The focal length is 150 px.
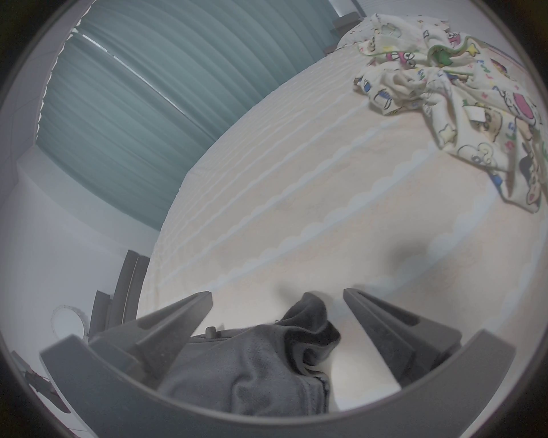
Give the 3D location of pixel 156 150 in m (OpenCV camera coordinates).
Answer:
(-1.206, -0.711, 1.185)

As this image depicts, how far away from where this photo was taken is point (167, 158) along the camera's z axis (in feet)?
4.231

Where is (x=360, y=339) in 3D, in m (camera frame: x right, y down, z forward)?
(0.062, 0.086, 0.078)

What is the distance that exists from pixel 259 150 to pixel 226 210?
0.166 m

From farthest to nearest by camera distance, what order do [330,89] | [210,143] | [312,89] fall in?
[210,143], [312,89], [330,89]

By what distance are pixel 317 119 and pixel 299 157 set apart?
11.1cm

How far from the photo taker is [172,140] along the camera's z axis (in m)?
1.171

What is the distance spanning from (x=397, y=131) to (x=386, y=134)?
0.014 metres

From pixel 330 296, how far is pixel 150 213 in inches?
93.76

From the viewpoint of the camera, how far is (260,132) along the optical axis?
41.8 cm

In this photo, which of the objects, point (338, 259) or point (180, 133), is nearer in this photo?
point (338, 259)

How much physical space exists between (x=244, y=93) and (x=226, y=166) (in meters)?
1.099

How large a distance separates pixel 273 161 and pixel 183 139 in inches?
56.65

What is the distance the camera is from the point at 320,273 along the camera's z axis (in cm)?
12.3

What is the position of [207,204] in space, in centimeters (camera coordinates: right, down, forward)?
(-17.6, -3.9, 37.4)

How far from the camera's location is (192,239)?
32.9cm

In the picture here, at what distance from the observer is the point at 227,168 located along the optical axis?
0.417 metres

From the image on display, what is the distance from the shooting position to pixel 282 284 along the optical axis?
5.51 inches

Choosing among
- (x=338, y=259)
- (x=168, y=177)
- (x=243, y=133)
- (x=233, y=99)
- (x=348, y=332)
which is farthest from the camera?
(x=168, y=177)

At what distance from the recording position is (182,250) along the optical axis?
0.342 m

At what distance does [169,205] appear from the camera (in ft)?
5.569

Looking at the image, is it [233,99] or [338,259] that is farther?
[233,99]

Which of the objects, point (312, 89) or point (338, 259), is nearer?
point (338, 259)
